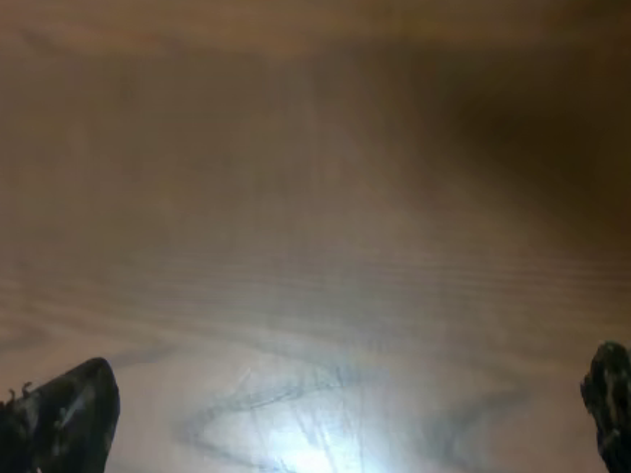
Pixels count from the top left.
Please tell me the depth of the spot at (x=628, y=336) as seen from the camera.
22.9cm
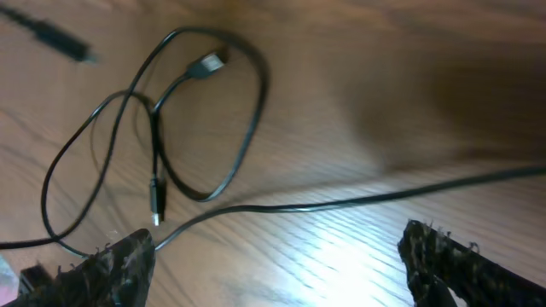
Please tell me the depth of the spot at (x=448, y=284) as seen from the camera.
7.2cm
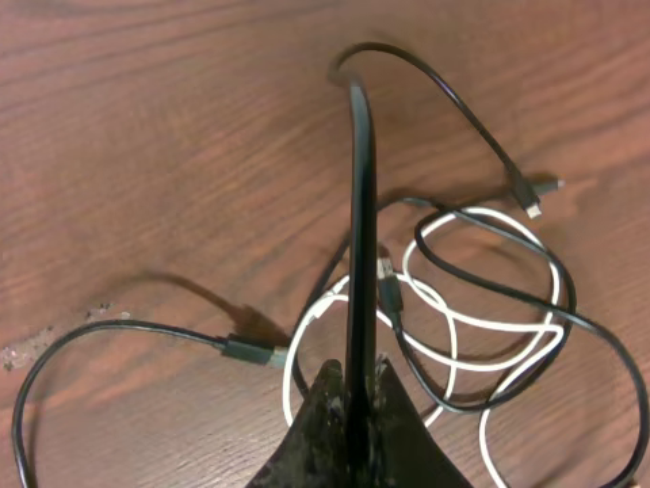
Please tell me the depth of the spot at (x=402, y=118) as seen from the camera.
28.6cm
